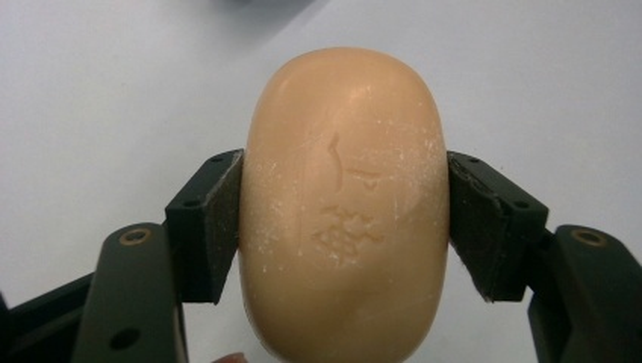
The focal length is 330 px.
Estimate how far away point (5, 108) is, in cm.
20.6
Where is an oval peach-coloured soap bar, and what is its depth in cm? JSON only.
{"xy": [344, 242], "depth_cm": 7.4}
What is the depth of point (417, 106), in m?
0.086
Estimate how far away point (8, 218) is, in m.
0.189
